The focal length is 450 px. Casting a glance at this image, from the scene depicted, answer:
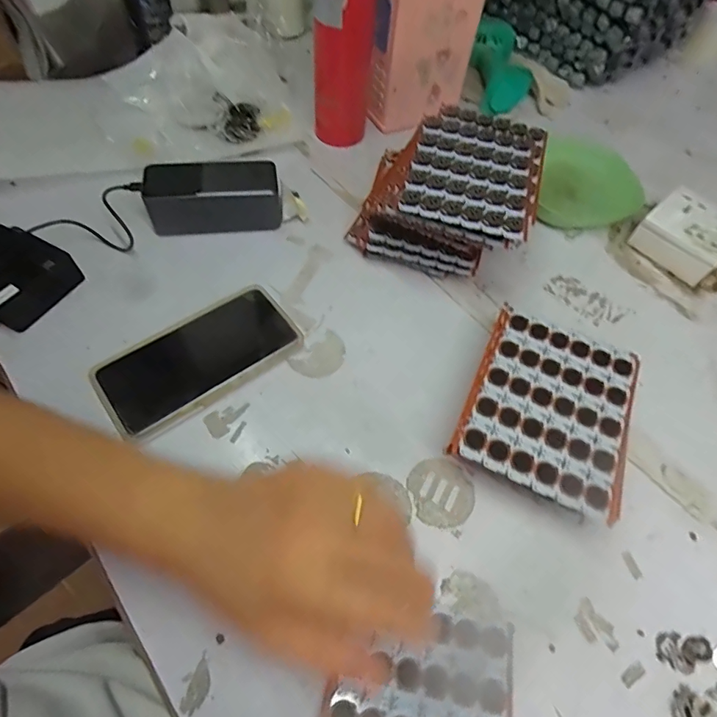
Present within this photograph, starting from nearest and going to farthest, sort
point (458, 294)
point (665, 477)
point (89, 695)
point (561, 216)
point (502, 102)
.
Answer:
1. point (89, 695)
2. point (665, 477)
3. point (458, 294)
4. point (561, 216)
5. point (502, 102)

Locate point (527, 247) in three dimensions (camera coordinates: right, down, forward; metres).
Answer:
(0.191, -0.126, 0.512)

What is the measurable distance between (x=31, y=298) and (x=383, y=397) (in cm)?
32.6

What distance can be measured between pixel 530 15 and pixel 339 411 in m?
0.73

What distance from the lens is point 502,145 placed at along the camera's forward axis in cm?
45.2

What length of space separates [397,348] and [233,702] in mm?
295

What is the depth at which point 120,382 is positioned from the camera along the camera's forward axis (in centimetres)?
38.6

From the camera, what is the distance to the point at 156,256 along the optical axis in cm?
47.2

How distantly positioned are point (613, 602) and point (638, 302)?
305 millimetres

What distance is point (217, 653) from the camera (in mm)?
295

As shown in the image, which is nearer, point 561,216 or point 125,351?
point 125,351

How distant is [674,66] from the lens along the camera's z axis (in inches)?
29.61

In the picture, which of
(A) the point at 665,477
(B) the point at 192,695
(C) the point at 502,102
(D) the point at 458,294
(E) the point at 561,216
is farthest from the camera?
(C) the point at 502,102

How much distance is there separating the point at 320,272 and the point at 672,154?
0.53 meters

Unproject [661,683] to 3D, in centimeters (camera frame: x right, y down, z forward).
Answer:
(20.4, 21.9, 30.5)

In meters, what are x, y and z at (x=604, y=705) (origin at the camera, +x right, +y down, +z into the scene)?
(0.160, 0.227, 0.295)

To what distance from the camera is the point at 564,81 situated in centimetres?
69.9

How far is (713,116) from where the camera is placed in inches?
26.72

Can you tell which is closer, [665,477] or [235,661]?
[235,661]

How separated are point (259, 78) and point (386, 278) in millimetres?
354

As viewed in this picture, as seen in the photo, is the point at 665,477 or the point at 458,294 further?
the point at 458,294

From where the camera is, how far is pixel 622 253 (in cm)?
51.8

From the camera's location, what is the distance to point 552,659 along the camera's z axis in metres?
0.31
